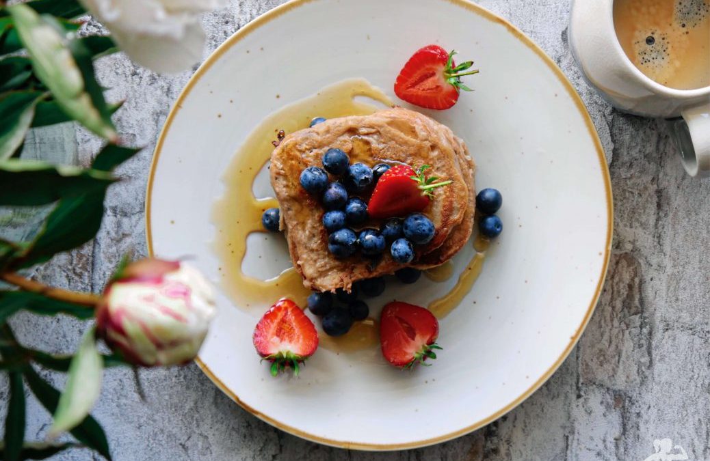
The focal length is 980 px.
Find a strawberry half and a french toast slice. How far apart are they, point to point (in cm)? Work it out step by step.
Strawberry half: pixel (432, 78), depth ≈ 57.6 cm
French toast slice: pixel (371, 151), depth ≈ 56.1 cm
Gap across the image ≈ 5.8 cm
Depth gap = 57.6 − 56.1 = 1.5 cm
Straight-line distance = √(gap across the image² + depth gap²) = √(5.8² + 1.5²) = 6.0 cm
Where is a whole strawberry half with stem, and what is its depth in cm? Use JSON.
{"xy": [403, 191], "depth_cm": 53.7}
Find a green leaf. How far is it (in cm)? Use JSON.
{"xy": [63, 70], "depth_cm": 38.1}
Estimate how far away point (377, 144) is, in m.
0.561
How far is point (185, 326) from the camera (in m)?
0.380
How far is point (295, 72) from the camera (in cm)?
58.3
